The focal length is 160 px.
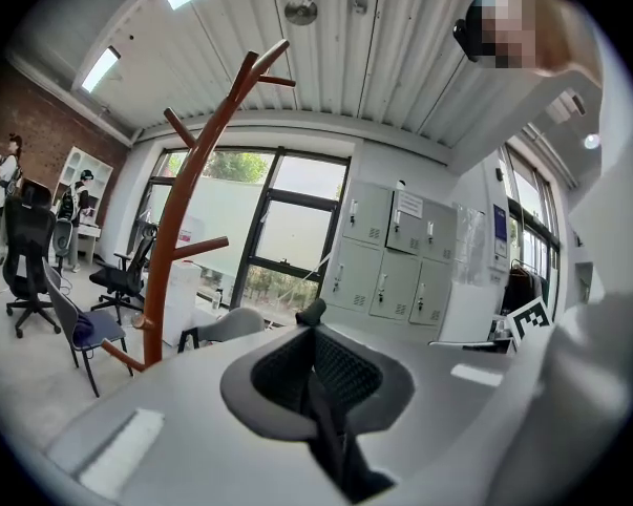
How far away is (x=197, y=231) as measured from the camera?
4.253 ft

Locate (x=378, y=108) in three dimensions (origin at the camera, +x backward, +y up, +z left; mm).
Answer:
(-1311, 1602, -698)

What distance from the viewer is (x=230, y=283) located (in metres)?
1.781

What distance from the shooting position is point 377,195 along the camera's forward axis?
104.4 centimetres

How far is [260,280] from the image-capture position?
1818 millimetres

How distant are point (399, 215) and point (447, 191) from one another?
123.1cm

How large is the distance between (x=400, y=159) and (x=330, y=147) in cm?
86.9

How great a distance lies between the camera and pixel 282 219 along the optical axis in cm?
181.3

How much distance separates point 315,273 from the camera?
1.708m

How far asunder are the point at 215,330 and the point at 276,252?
3.506 ft

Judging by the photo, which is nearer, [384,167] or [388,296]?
[388,296]

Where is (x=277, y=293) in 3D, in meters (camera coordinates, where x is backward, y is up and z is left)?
(-1.811, -0.481, 0.458)

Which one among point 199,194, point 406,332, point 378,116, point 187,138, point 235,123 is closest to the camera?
point 187,138

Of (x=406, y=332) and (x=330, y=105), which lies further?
(x=330, y=105)

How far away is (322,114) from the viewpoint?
59.67 inches

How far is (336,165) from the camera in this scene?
6.217 ft

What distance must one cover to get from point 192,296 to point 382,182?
7.631 feet

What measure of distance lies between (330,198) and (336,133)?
805 mm

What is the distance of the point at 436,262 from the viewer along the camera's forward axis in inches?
38.81

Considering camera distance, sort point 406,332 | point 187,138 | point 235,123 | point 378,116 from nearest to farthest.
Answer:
1. point 187,138
2. point 406,332
3. point 378,116
4. point 235,123

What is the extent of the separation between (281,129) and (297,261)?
1.647 meters

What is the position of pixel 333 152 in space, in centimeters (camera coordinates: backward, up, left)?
(-183.3, 130.3, -22.2)

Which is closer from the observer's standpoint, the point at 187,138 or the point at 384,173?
the point at 187,138
